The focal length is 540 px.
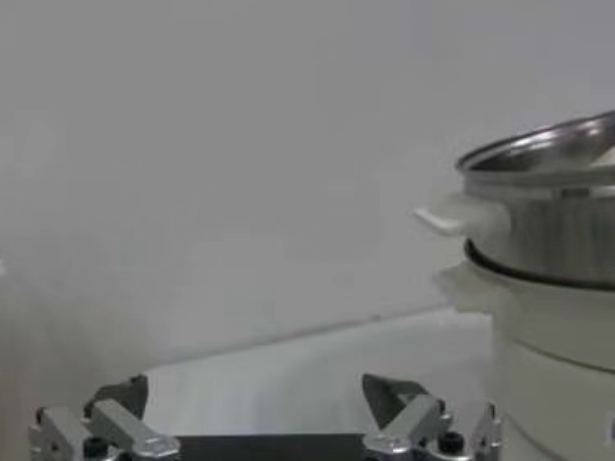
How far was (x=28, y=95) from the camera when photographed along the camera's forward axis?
0.68 m

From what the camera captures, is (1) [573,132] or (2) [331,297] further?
(2) [331,297]

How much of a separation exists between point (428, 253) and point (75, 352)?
51.5cm

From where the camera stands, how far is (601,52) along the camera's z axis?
0.70m

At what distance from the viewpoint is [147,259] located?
0.72m

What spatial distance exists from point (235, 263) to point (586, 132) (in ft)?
1.38

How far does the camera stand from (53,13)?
26.15 inches

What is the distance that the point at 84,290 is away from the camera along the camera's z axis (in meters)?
0.72

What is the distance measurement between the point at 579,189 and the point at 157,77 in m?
0.52

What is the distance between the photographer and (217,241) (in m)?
0.72

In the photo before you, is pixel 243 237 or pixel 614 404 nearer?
pixel 614 404

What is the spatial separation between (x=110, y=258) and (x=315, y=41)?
1.287ft

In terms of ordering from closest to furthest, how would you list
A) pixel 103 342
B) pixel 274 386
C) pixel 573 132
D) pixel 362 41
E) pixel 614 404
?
pixel 614 404 < pixel 573 132 < pixel 274 386 < pixel 362 41 < pixel 103 342

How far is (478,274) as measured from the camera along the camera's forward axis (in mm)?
425

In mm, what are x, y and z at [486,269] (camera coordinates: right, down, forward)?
(127, 29, 413)

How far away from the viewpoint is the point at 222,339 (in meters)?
0.75

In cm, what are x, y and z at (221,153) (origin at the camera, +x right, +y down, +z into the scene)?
(-11.5, -10.0, 70.5)

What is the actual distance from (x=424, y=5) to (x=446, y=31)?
0.132 ft

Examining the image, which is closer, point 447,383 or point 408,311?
point 447,383

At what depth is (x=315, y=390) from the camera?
58.0cm

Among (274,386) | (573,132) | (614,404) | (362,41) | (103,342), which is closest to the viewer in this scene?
(614,404)

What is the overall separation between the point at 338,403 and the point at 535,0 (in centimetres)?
52.0

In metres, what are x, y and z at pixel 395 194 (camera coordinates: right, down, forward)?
(0.110, -0.045, 0.724)
